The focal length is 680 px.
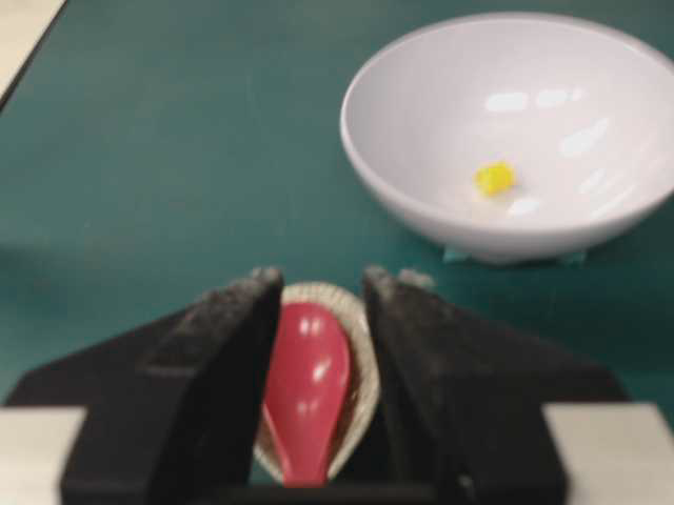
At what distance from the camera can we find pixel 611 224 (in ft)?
0.82

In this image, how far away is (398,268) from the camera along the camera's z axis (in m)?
0.33

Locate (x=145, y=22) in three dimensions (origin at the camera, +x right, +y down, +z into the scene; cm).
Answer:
(-14.5, -18.6, 53.0)

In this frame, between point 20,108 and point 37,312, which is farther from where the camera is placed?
point 20,108

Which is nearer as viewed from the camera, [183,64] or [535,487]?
[535,487]

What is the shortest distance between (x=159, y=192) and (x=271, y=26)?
0.19 m

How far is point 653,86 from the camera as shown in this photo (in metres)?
0.31

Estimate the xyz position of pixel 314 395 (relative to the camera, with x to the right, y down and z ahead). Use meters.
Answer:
(-0.007, 0.051, 0.261)

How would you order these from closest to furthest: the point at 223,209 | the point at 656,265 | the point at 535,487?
the point at 535,487
the point at 656,265
the point at 223,209

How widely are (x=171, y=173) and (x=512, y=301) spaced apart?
20.9cm

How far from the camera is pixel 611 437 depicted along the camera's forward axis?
3.03 inches

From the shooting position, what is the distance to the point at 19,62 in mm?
511

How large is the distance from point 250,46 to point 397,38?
0.344 ft

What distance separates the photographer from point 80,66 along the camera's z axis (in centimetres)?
49.4

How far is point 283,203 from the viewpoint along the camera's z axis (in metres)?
0.37

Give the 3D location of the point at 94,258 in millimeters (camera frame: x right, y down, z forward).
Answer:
(-124, -2, 355)

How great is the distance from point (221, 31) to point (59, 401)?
1.539 ft

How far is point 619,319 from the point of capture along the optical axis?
291mm

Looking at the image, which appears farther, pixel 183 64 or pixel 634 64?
pixel 183 64

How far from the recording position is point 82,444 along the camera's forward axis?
7.5 centimetres

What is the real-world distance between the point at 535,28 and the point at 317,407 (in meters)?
0.22

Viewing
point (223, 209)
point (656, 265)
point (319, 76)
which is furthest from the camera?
point (319, 76)

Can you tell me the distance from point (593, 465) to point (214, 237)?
0.30 metres
